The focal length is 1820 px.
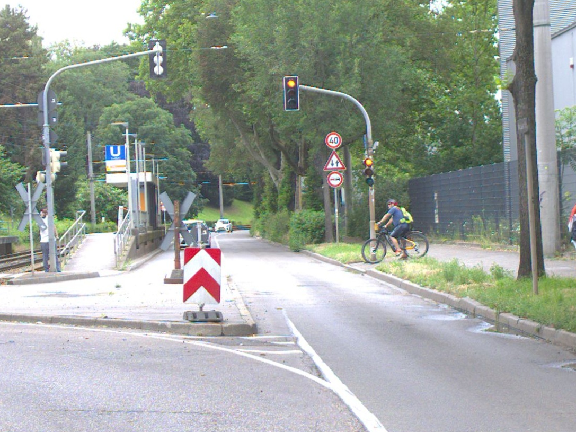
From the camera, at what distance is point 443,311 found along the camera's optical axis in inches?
1176

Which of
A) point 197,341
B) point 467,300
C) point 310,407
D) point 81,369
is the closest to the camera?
point 310,407

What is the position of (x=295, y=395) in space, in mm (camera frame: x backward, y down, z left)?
(-15699, 1544, -64)

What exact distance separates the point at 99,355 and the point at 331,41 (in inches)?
1922

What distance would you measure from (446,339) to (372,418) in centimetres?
968

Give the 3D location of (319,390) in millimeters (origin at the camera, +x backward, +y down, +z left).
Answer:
(-16216, 1545, -278)

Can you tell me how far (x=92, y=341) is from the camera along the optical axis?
22398 millimetres

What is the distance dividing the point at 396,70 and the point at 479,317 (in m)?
41.7

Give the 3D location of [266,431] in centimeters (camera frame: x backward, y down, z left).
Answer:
(-1302, 154, 15)

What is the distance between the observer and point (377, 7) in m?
69.4

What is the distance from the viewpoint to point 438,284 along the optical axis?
3693 cm

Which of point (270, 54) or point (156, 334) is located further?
point (270, 54)

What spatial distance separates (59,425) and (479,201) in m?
50.3

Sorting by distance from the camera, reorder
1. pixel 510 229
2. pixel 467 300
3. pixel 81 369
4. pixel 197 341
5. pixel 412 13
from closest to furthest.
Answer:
1. pixel 81 369
2. pixel 197 341
3. pixel 467 300
4. pixel 510 229
5. pixel 412 13

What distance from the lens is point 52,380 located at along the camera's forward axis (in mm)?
17032

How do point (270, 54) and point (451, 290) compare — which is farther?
point (270, 54)

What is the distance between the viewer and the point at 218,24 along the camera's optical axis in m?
78.4

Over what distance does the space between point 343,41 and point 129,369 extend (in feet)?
168

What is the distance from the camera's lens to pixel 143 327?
960 inches

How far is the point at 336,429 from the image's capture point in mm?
13121

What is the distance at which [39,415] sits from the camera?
550 inches

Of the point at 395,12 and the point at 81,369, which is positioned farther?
the point at 395,12

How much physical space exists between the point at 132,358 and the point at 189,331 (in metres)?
3.91
